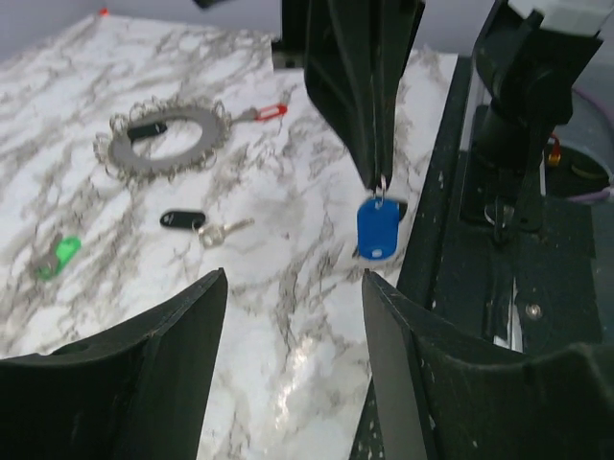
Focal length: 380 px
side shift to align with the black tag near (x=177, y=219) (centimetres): left 12
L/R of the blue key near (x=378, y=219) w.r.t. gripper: right
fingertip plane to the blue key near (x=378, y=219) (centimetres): 5
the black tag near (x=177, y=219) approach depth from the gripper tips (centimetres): 16
